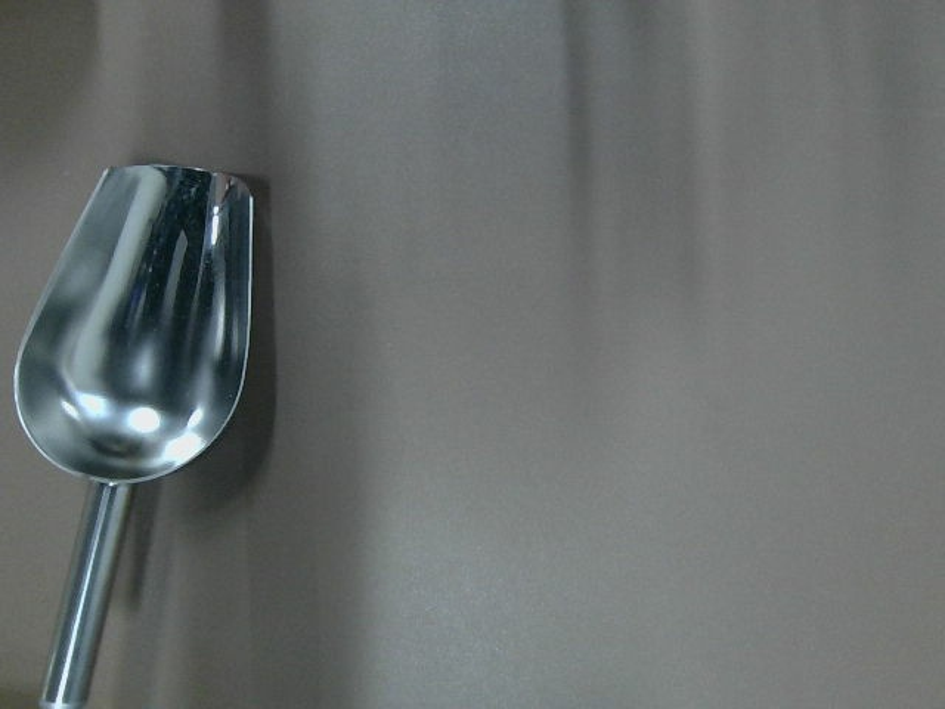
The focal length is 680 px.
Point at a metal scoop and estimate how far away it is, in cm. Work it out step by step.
Location: (133, 358)
Opposite edges: (15, 382), (183, 464)
Span in pixels = sqrt((183 - 15)**2 + (464 - 382)**2) = 187 px
True span ~ 7.8 cm
Distance = focal length * true span / span in pixels = 680 * 7.8 / 187 = 28.4 cm
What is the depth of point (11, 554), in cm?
33.3
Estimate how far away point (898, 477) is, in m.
0.32
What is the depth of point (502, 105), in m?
0.32
